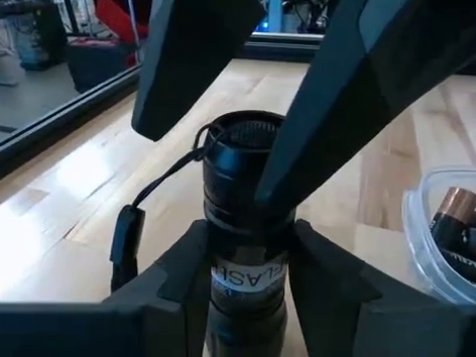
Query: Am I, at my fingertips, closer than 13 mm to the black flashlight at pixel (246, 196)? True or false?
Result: false
